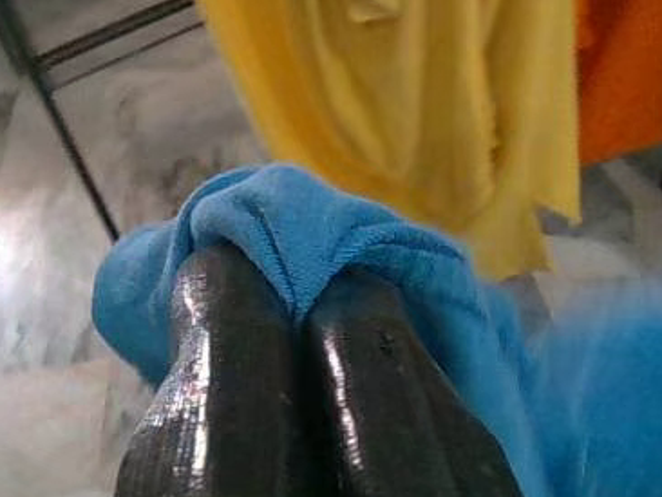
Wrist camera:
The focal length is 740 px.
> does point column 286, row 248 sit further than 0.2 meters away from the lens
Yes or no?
No
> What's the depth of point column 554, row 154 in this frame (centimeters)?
I'd estimate 67.4 centimeters.
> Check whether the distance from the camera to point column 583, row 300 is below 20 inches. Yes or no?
No
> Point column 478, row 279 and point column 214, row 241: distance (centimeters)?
Best guess: 4.1 centimeters.
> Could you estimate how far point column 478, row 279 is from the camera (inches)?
That's 4.3 inches.
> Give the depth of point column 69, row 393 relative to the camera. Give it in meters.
About 0.964 meters.
